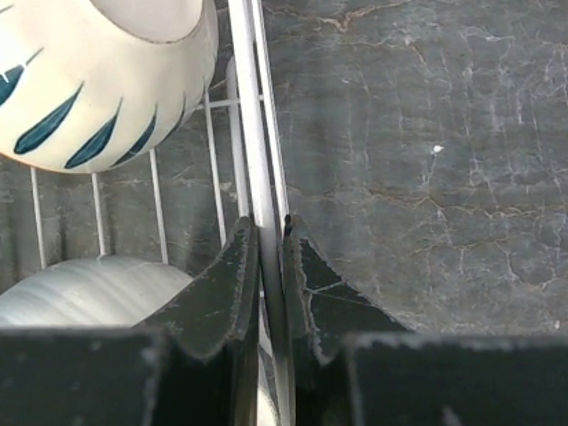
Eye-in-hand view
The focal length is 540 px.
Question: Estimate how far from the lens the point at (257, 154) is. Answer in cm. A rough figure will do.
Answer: 12 cm

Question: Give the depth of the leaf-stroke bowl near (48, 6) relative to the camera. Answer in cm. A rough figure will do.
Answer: 12 cm

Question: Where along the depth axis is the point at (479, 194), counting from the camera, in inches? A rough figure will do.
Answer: 11 in

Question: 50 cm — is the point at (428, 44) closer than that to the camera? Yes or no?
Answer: yes

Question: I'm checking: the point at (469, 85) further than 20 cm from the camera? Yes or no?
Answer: yes

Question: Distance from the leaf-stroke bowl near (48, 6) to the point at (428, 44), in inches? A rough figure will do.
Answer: 8 in

